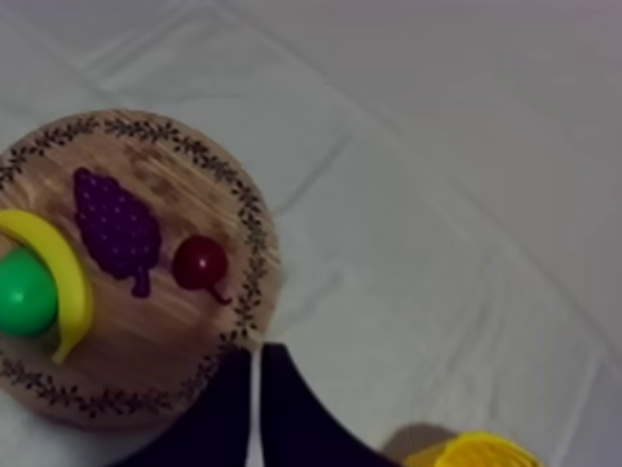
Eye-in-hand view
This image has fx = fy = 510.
**How much is the width of the grapes?
(A) 12 centimetres
(B) 7 centimetres
(C) 21 centimetres**
B

**Between the board and the grapes, which is further from where the shot was taken?
(A) the grapes
(B) the board**
B

**How far does the camera sit from the basket?
(A) 41 centimetres
(B) 59 centimetres
(C) 84 centimetres
(D) 120 centimetres**
A

**What's the length of the vector from the basket at [479, 461] to the grapes at [118, 225]?
(A) 39 centimetres
(B) 13 centimetres
(C) 8 centimetres
(D) 23 centimetres**
A

